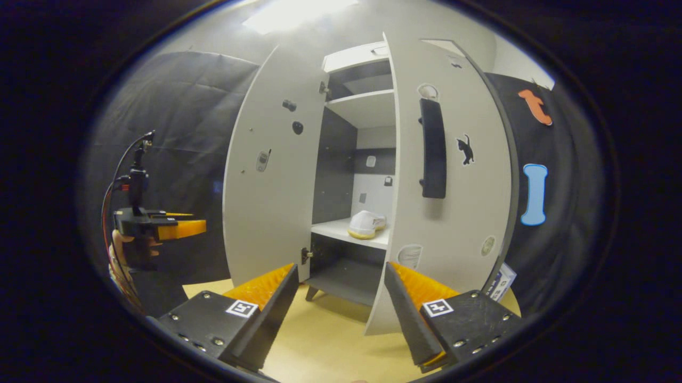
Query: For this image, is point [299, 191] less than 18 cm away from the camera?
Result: no
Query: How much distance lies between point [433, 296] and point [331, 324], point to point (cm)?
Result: I'd say 44 cm.
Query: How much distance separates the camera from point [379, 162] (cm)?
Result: 64 cm from the camera.
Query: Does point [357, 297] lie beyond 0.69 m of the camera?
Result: no
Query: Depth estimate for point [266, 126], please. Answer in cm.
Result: It's roughly 31 cm from the lens.
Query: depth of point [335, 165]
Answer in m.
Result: It's 0.57 m away.
